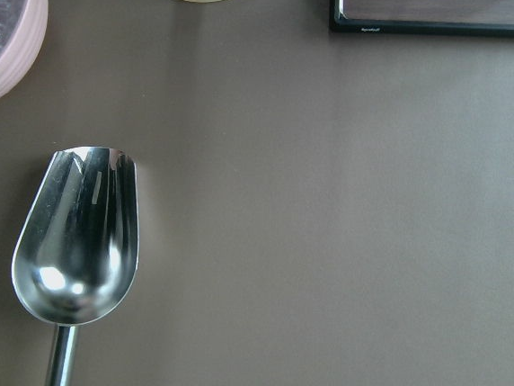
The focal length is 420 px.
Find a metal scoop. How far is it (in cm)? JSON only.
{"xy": [78, 246], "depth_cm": 34.7}
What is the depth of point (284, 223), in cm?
37.1
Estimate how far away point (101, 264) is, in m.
0.347
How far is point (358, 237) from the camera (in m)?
0.370
